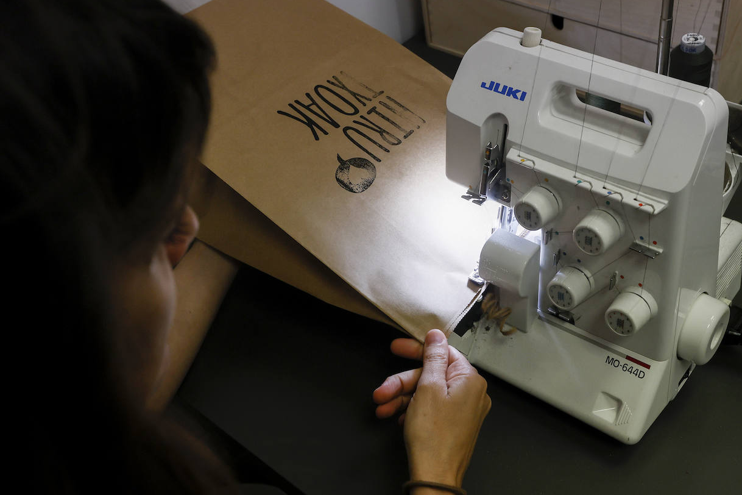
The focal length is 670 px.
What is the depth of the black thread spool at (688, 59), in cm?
83.1
